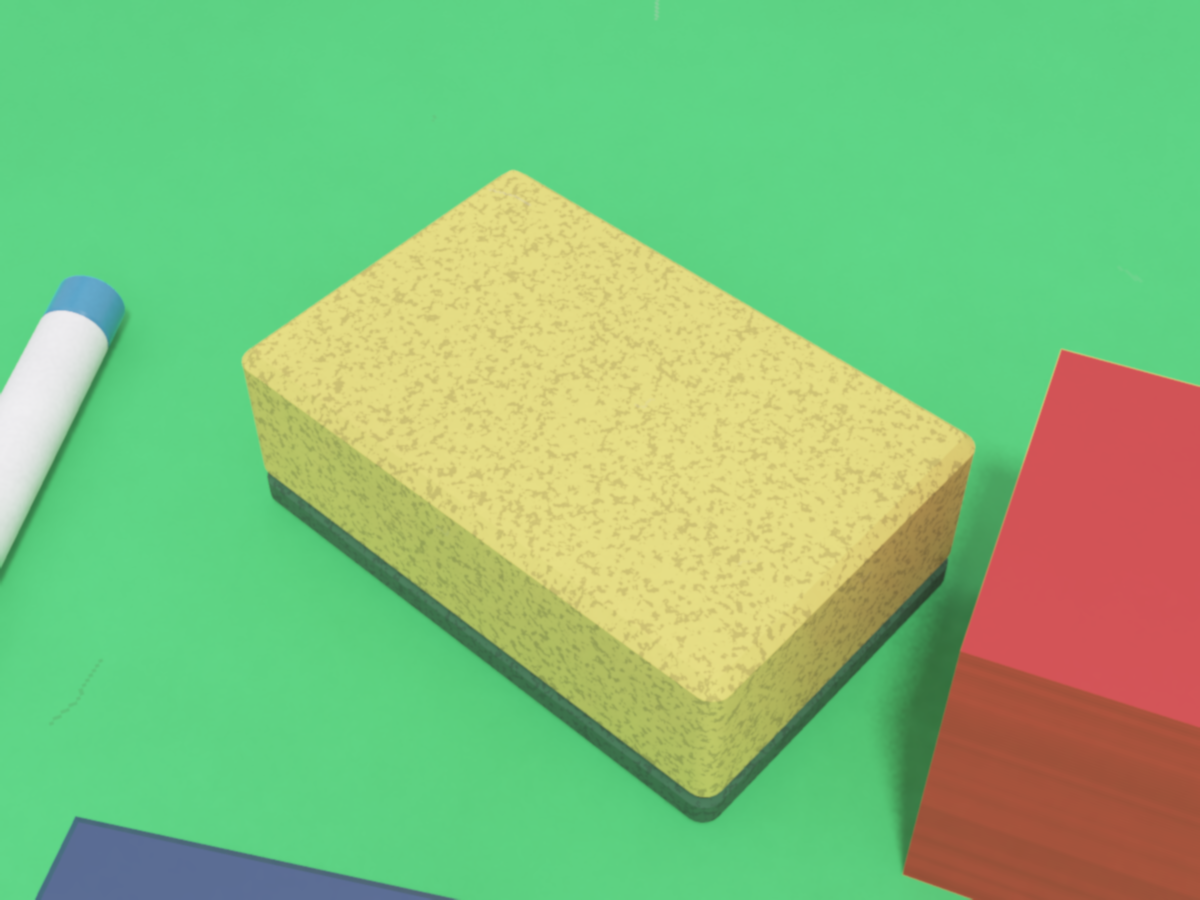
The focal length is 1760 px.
Input: Work out how far the sponge at (610, 482) is from the camera's viewpoint. I need it in m.
Output: 0.247
Input: The spot at (1002, 480) vs the spot at (595, 593): is the first one nearer the camera?
Output: No
Input: What is the distance between the camera and the spot at (306, 663), in m?
Output: 0.268
Input: Which has the larger distance to the camera, the spot at (694, 114) or the spot at (694, 501)?
Output: spot at (694, 114)
Input: From the camera, how far is the spot at (1198, 563), in m?
Output: 0.212
Input: how far between the sponge at (610, 482) and the spot at (694, 114)
I need it in m.
Output: 0.132
Input: please estimate depth for the spot at (653, 329)
I need it in m.
Output: 0.268
